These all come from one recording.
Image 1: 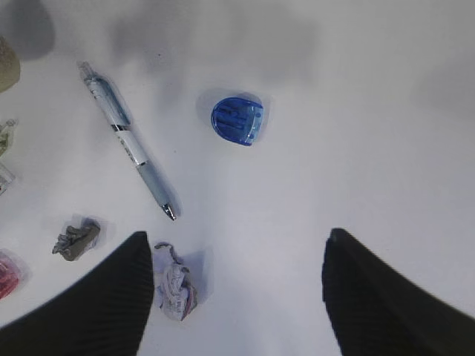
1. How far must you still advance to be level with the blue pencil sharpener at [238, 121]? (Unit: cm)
18.5 cm
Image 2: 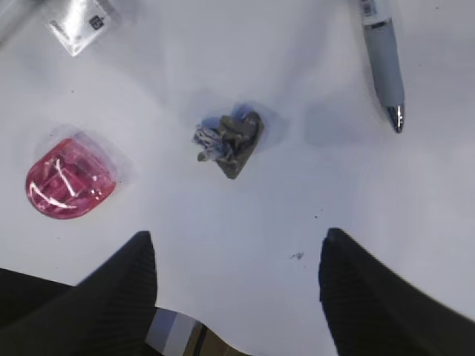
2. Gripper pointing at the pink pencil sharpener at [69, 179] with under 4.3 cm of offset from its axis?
no
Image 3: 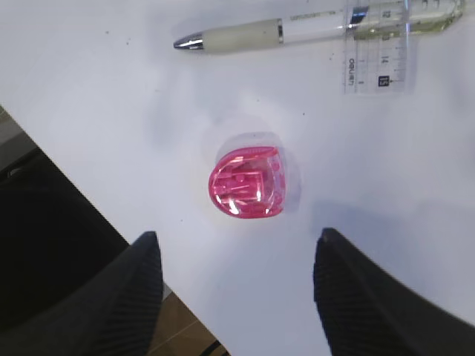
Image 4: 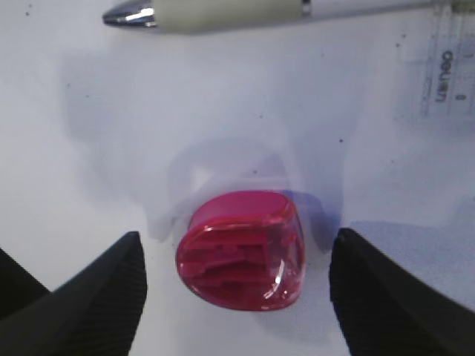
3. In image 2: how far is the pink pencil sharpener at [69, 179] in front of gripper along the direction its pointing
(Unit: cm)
6.9 cm
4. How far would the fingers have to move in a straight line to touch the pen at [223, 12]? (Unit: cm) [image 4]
7.0 cm
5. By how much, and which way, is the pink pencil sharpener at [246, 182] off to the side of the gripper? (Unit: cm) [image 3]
right by 0.7 cm
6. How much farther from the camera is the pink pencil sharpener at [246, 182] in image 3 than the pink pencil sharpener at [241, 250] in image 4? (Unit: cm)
7.8 cm
